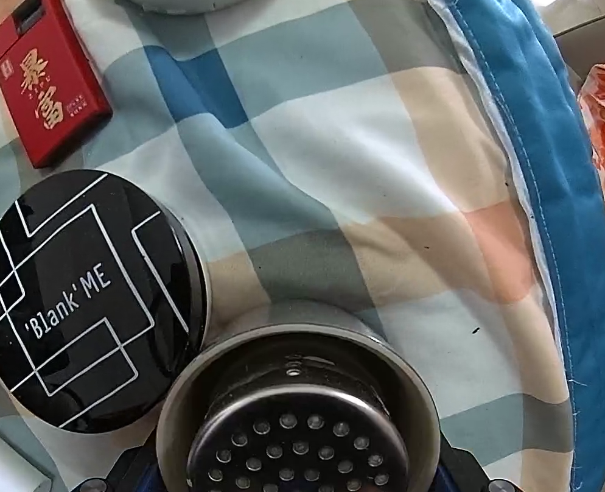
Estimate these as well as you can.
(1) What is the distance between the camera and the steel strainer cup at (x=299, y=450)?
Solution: 6.7 cm
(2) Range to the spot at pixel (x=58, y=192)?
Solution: 8.8 cm
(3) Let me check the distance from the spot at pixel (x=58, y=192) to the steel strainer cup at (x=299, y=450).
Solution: 9.1 cm
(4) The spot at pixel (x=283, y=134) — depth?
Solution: 10.4 cm
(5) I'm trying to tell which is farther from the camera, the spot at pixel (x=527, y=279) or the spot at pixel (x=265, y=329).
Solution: The spot at pixel (x=527, y=279)
